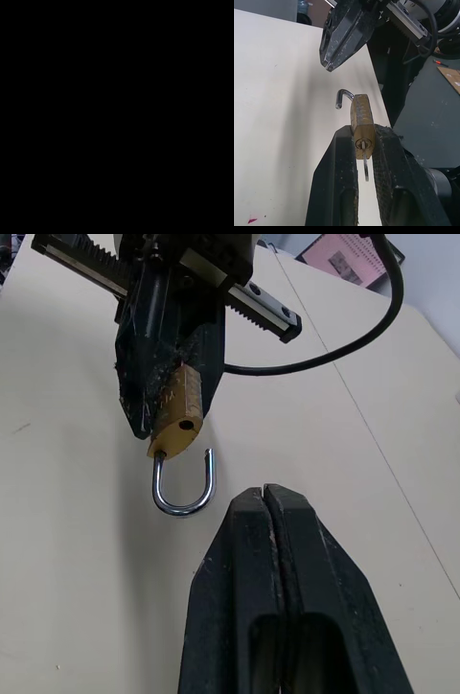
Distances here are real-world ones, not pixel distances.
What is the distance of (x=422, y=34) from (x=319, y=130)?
162mm

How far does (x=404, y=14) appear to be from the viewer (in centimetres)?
14.6

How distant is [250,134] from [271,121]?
1.17 inches

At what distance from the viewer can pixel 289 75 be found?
324 millimetres

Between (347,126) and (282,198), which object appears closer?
(347,126)

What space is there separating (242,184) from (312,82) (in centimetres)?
19.4

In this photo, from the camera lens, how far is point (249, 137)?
214mm

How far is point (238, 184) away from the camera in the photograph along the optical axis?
0.569 feet

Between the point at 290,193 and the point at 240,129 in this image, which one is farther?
the point at 240,129

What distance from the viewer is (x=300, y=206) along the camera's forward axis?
17.3cm

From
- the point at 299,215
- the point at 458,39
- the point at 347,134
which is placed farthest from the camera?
the point at 458,39

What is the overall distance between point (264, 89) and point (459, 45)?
305 millimetres

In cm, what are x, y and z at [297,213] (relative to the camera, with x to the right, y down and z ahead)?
(-4.6, 9.2, 16.9)

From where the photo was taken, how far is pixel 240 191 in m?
0.170

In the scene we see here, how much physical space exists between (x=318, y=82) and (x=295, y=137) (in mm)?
130

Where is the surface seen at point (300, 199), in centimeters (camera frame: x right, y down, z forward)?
(-4.5, 8.3, 17.9)

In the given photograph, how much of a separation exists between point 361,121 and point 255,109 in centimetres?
20.5

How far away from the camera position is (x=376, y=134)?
0.086 m

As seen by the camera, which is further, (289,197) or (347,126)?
(289,197)

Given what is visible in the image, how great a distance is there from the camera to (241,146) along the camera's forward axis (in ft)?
0.664

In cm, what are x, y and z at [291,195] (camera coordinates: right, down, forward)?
(-5.4, 8.0, 17.9)

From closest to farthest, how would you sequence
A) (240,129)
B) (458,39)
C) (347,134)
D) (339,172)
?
(339,172), (347,134), (240,129), (458,39)

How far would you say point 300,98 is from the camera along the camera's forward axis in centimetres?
28.3
